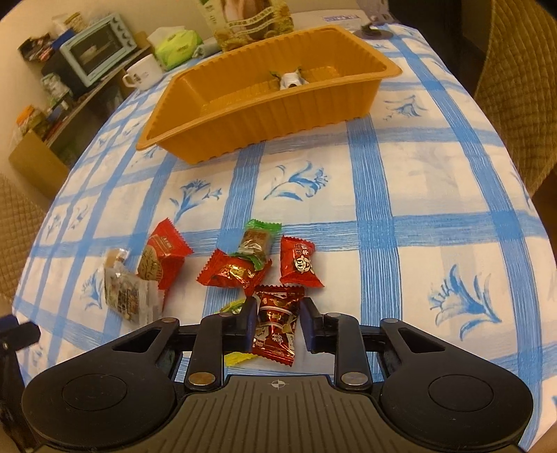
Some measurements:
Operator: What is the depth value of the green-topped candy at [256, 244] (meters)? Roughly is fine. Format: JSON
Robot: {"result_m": 0.19}
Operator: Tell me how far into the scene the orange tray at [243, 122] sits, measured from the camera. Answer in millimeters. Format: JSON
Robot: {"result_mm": 235}
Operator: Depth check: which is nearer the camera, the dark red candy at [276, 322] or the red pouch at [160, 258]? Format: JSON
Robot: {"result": "dark red candy"}
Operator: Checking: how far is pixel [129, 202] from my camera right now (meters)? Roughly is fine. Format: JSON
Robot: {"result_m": 0.30}
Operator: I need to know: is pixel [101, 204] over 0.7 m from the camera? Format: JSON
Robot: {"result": false}
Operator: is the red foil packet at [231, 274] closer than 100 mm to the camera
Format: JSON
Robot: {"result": false}
